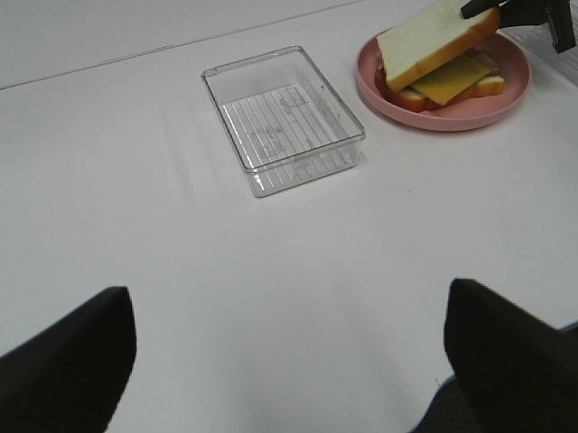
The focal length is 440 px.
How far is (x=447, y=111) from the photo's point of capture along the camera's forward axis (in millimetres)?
535

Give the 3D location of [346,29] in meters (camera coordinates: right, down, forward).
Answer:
(0.090, -0.255, 0.681)

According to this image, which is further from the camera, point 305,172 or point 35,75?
point 35,75

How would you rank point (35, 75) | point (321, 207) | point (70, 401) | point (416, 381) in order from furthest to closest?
point (35, 75) > point (321, 207) > point (416, 381) > point (70, 401)

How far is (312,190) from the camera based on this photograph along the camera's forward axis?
47.4cm

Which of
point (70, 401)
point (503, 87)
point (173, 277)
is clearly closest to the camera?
point (70, 401)

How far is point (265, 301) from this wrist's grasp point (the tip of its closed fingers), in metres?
0.28

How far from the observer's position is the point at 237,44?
0.67m

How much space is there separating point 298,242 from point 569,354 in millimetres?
354

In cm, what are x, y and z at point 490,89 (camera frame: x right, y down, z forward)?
(24.5, -12.9, 54.1)

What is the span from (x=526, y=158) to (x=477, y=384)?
1.462 ft

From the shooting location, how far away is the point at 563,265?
0.40 meters

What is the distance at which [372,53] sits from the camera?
605mm

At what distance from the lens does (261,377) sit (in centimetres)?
35.0

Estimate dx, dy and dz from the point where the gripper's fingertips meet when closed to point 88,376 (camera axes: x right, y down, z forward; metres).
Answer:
(-0.042, 0.006, -0.026)

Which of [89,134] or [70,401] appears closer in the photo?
[70,401]

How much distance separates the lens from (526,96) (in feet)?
1.81

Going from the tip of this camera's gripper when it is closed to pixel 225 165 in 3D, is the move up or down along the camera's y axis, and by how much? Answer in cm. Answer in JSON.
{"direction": "up", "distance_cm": 6.7}

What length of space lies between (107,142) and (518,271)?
1.530 feet

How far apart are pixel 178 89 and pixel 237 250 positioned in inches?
11.16

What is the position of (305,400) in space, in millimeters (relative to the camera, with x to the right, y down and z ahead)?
(14, 153, 337)

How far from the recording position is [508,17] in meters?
0.48

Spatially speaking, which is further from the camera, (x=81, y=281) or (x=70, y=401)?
(x=81, y=281)

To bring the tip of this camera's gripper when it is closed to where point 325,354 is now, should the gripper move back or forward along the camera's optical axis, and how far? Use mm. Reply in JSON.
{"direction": "forward", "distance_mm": 238}

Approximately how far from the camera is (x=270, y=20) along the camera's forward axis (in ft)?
2.34

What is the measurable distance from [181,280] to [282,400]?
5.59 inches

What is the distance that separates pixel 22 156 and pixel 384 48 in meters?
0.46
